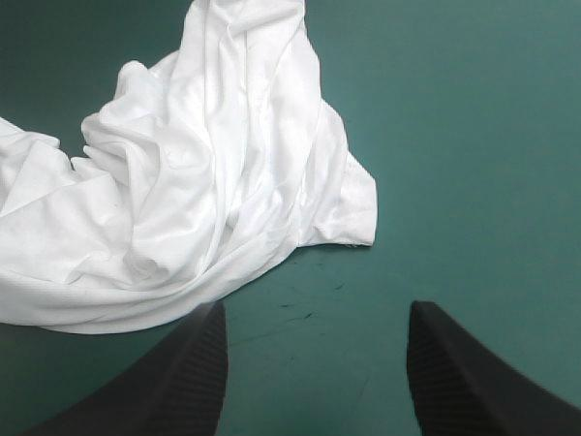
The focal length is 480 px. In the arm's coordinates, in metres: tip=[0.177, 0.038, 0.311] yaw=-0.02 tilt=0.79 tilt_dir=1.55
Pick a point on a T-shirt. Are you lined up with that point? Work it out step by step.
T-shirt: pixel (185, 194)
Spot straight below the gripper: (304, 397)
Offset right in the image ≈ -0.092 m
Offset up in the image ≈ 0.135 m
Image right, in the arm's axes = (cos(yaw), sin(yaw)) = (cos(-0.02), sin(-0.02)) = (1.000, -0.020)
Image up, in the arm's axes = (-sin(yaw), cos(yaw)) = (0.020, 1.000)
Move = offset right · image right + offset up · image up = -0.092 · (1.000, -0.020) + 0.135 · (0.020, 1.000) = (-0.089, 0.137) m
Target = tip + move = (0.177, 0.038) + (-0.089, 0.137) = (0.088, 0.175) m
Length of the move = √((-0.089)² + 0.137²) = 0.163 m
Lined up (within 0.02 m)? 0.163 ≥ 0.02, so no
